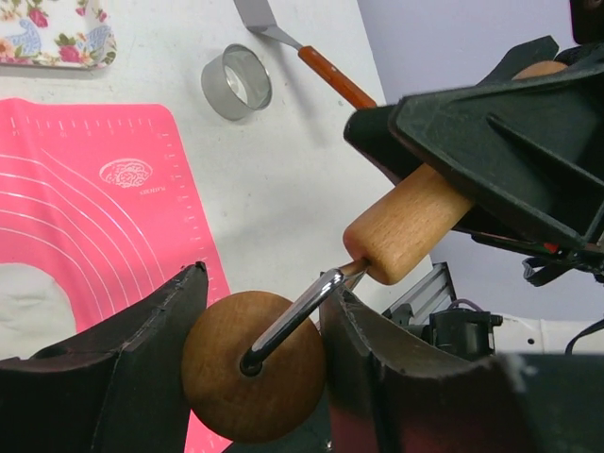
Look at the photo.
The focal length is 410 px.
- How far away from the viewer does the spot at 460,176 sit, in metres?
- Around 0.143 metres.
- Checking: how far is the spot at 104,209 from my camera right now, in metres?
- Around 0.299 metres.
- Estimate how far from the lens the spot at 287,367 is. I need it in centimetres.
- Around 10.8 centimetres.
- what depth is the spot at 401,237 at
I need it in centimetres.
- Around 14.6 centimetres.
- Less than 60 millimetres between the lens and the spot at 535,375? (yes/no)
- Yes.
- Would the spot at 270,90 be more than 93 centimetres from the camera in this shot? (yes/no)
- No.
